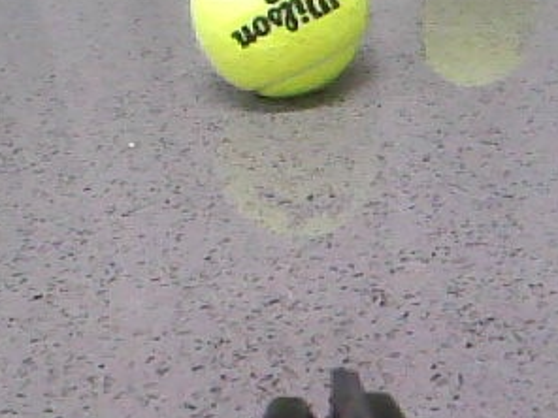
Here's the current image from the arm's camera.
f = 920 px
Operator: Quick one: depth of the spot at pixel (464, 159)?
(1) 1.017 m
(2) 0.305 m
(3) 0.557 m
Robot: (2) 0.305 m
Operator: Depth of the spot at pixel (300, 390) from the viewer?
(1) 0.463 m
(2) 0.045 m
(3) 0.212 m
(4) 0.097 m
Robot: (3) 0.212 m
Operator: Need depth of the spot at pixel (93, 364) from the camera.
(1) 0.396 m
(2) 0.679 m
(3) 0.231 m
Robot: (3) 0.231 m
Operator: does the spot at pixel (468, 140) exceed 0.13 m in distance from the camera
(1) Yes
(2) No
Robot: (1) Yes
